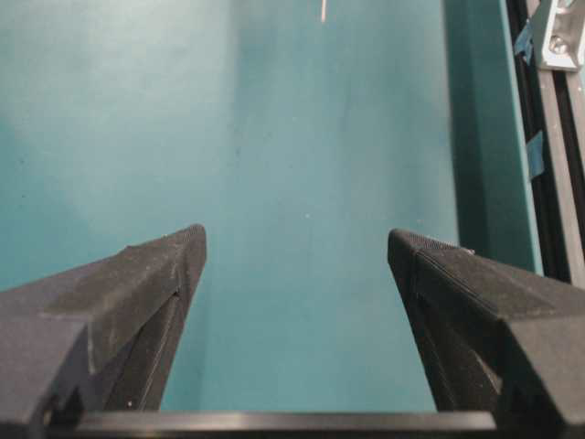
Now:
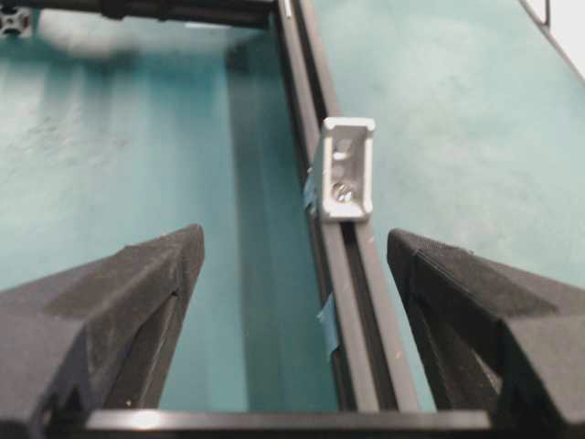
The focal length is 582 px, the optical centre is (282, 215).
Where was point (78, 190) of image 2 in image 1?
[314, 24]
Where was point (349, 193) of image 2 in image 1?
[564, 45]
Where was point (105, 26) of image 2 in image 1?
out of view
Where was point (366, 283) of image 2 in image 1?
[572, 124]
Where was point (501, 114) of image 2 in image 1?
out of view
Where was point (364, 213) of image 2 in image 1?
[576, 64]
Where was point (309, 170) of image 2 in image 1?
[526, 21]
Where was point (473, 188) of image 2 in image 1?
out of view
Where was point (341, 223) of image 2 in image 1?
[554, 71]
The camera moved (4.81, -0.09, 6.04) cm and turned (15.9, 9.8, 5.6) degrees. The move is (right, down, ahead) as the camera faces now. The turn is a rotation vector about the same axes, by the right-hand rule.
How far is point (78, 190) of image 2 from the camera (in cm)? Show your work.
In image 1: (314, 24)
Lens distortion: small
With the camera's turn undone = (314, 24) rotated by (-15.9, -9.8, -5.6) degrees = (204, 194)
Shift in x = 204 - 78 = 126 px
Pixels from centre = 204 - 282 = -78 px
Depth = (focal length × move right - pixels from centre × move ahead) / shift = (582 × 4.81 - (-78) × 6.04) / 126 = (2799.42 - (-471.12)) / 126 = 3270.54 / 126 = 26.0 cm
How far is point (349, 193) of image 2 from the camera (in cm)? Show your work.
In image 1: (564, 45)
Lens distortion: small
With the camera's turn undone = (564, 45) rotated by (-15.9, -9.8, -5.6) degrees = (432, 197)
Shift in x = 432 - 349 = 83 px
Pixels from centre = 432 - 282 = 150 px
Depth = (focal length × move right - pixels from centre × move ahead) / shift = (582 × 4.81 - 150 × 6.04) / 83 = (2799.42 - 906) / 83 = 1893.42 / 83 = 22.8 cm
